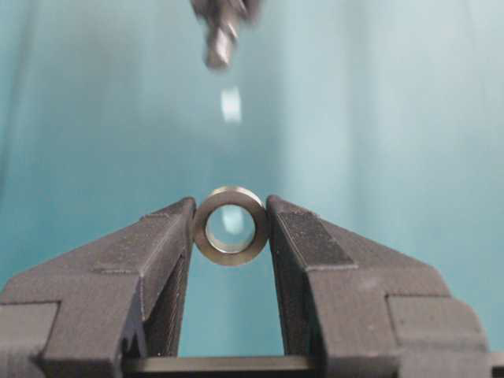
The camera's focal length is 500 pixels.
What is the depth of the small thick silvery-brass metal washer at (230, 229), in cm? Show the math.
Real size: about 2.5 cm
Endpoints: (230, 187), (230, 264)
Apparent size = 264 - 187 = 77 px
Distance from the camera = focal length * real size / apparent size = 500 * 2.5 / 77 = 16.2 cm
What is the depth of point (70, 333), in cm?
8.3
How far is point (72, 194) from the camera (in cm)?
31.4
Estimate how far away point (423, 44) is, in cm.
37.1
